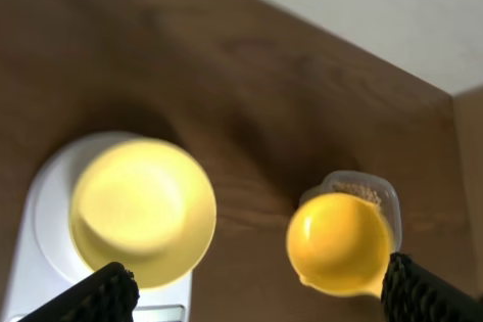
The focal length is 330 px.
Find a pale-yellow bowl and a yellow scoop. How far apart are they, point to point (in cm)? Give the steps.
Pale-yellow bowl: at (142, 219), depth: about 30.4 cm
Yellow scoop: at (340, 242), depth: about 22.4 cm
Offset across the image: about 16.2 cm
Depth offset = 30.4 - 22.4 = 8.0 cm
Straight-line distance = sqrt(offset across the image^2 + depth offset^2) = sqrt(16.2^2 + 8.0^2) = 18.1 cm
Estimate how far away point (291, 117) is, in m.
0.500
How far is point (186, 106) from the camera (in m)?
0.398
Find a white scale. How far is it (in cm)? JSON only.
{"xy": [49, 268], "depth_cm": 26.9}
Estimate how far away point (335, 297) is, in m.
0.489
